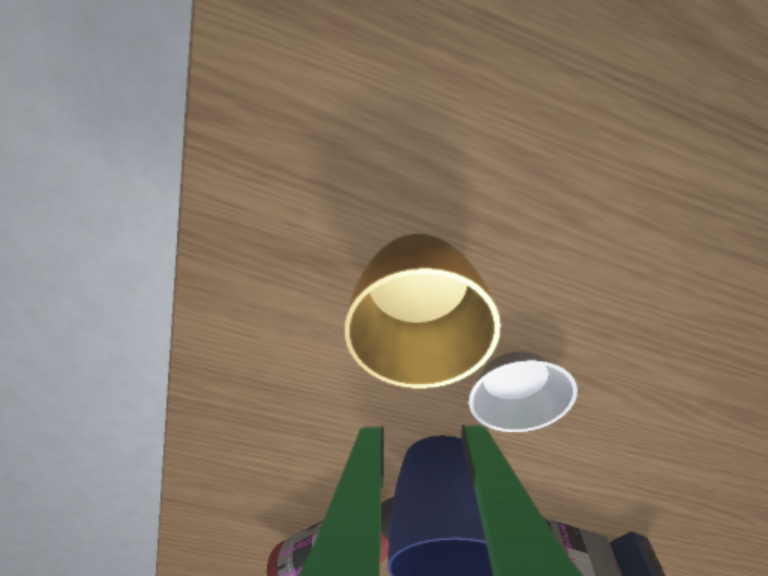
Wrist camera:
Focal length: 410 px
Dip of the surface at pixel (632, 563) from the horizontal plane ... 90°
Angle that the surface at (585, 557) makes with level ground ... 90°
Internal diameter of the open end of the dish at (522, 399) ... 5.4 centimeters
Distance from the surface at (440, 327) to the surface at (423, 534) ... 11.2 centimeters
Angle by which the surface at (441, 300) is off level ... 0°
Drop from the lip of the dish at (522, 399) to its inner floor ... 1.5 centimeters
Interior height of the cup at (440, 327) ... 3.7 centimeters
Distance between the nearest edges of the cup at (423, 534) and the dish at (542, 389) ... 3.1 centimeters
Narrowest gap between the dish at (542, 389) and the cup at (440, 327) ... 3.5 centimeters
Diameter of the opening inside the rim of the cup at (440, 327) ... 5.9 centimeters
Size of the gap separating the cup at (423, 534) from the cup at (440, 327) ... 8.8 centimeters
